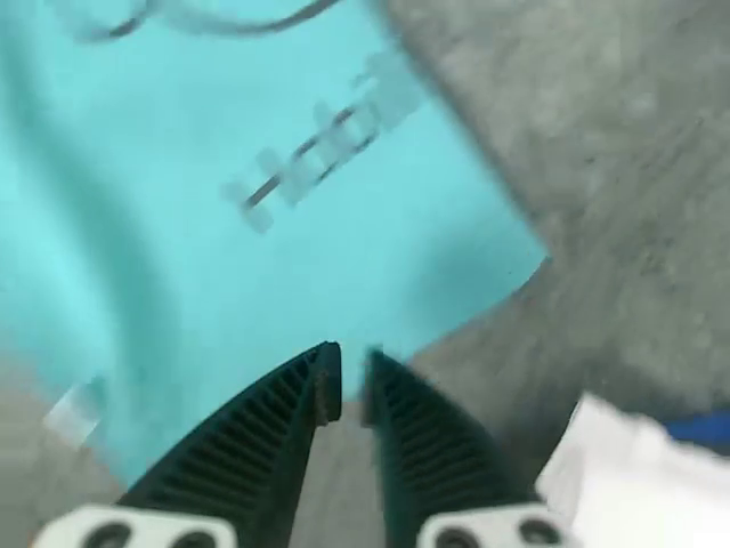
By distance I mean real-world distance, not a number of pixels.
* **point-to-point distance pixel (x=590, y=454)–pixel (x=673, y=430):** 6.1 centimeters.
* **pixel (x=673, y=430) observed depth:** 20.1 centimeters.
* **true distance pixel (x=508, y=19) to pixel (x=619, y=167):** 5.9 centimeters.
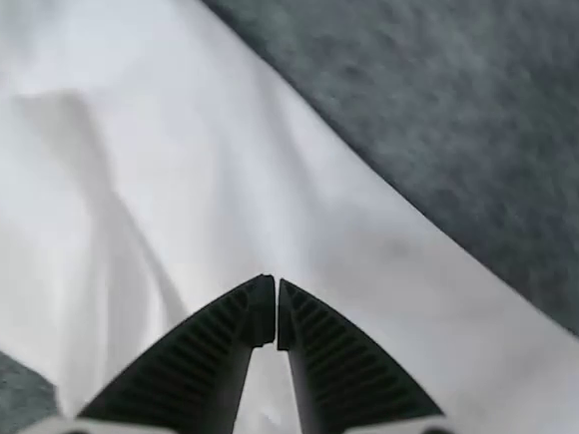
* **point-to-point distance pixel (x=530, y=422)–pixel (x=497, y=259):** 7.9 centimeters.
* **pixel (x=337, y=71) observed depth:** 15.5 centimeters.
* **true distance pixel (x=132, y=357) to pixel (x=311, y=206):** 9.1 centimeters.
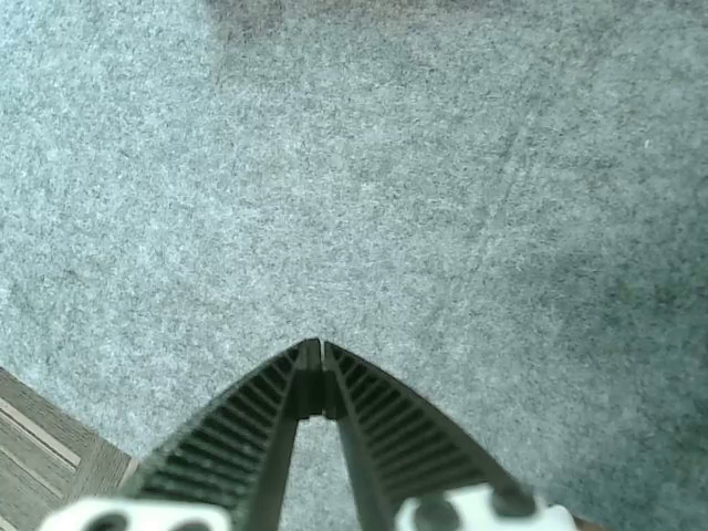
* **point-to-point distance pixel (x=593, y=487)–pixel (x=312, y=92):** 23.8 centimeters.
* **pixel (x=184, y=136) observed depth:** 29.8 centimeters.
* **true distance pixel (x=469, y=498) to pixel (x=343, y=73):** 24.3 centimeters.
